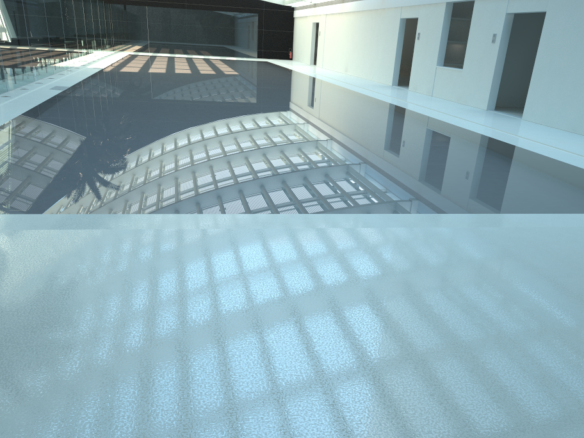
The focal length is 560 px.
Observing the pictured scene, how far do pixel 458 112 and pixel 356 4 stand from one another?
14.2 meters

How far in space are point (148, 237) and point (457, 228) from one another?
272 cm

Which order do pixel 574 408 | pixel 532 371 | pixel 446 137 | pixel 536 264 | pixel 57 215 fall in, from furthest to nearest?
pixel 446 137 > pixel 57 215 > pixel 536 264 > pixel 532 371 > pixel 574 408

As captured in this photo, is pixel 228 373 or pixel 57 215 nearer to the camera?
pixel 228 373

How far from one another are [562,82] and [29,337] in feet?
41.5

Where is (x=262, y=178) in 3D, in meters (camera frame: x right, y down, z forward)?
(-0.35, -0.46, 6.85)

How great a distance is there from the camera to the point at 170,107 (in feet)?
42.4

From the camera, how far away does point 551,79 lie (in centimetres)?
1309

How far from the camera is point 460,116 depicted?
13.9 metres

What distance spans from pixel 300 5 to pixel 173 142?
33.0 metres

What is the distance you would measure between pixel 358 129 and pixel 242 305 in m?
8.32

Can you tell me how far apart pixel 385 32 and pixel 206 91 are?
982cm

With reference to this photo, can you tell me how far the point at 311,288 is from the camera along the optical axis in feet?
12.0

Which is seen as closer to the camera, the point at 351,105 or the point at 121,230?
the point at 121,230

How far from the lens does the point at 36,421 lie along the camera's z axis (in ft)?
7.17

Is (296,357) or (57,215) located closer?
(296,357)

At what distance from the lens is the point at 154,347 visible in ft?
9.24

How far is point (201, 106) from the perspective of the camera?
13.4 metres

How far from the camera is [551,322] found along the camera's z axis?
335 centimetres

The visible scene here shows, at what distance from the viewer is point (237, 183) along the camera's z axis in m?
6.54

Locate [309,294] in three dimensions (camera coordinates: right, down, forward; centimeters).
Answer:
(11, 48, 357)

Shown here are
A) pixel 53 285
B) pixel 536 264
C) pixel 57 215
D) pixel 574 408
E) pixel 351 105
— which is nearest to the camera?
pixel 574 408

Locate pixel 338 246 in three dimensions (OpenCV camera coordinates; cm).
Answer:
(37, 22, 451)
